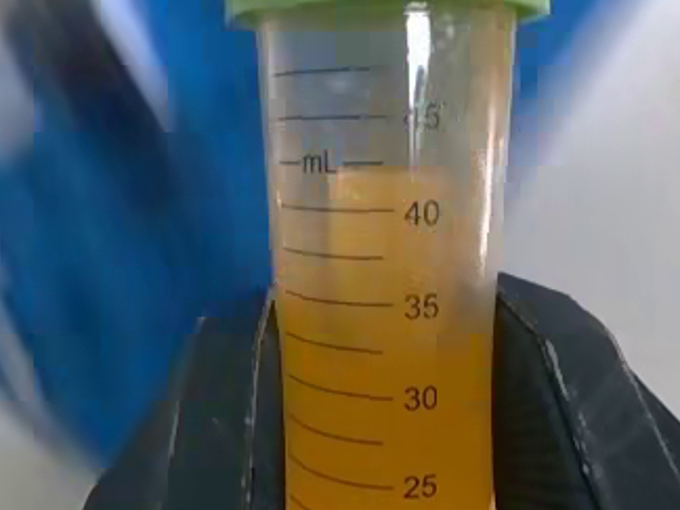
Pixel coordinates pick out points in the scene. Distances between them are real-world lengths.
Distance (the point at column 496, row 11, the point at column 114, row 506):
5.7 cm
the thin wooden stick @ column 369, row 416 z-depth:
Can't see any thin wooden stick
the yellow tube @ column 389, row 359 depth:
8.4 cm
